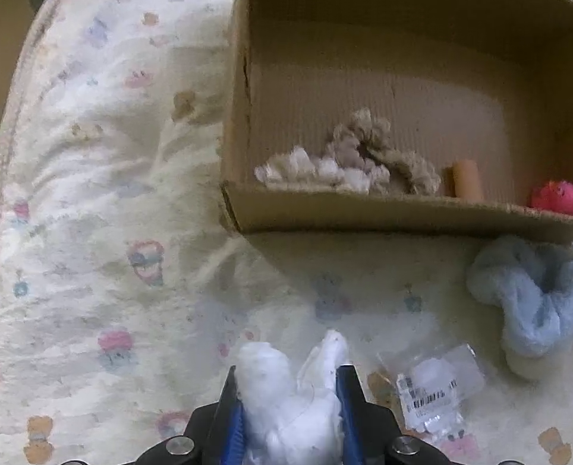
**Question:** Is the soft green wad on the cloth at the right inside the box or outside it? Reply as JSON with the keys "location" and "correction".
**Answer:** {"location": "outside the box", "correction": "The soft wad on the cloth at the right is light blue, not green."}

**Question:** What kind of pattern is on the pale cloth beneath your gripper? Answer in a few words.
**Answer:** Small, colourful printed pictures

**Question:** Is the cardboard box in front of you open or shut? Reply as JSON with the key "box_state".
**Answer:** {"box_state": "open"}

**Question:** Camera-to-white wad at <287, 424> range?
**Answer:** It's 9 centimeters away.

